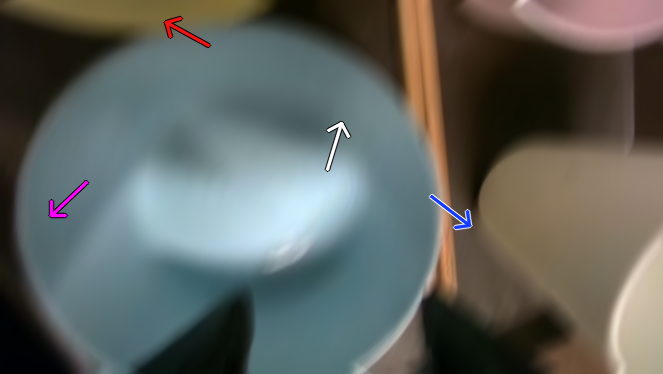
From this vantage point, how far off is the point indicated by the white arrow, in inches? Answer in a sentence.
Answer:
That's 5.6 in.
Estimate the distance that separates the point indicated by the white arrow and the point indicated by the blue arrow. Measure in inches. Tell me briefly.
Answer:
About 3.4 in apart.
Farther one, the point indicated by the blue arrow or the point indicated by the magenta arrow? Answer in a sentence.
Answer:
The point indicated by the blue arrow is deeper.
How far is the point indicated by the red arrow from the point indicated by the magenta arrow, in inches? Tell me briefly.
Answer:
Roughly 2.8 in.
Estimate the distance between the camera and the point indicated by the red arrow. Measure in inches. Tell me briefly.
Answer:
4.2 in from the camera.
